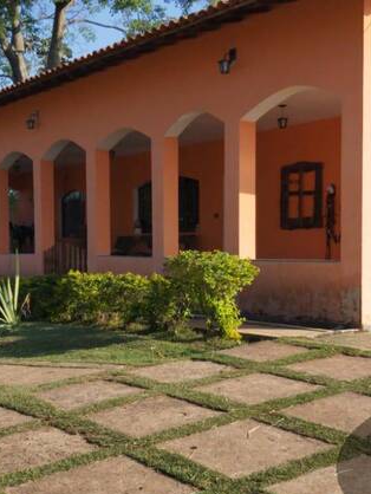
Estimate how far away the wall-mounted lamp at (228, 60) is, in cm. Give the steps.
Edge pixels: (236, 47), (220, 73)
Real span ≈ 41.4 cm
Span in the image = √((236 - 220)² + (73 - 47)²) = 31 px
Focal length ≈ 650 px
Depth = focal length · real span / span in the image = 650 · 41.4 / 31 = 868.1 cm
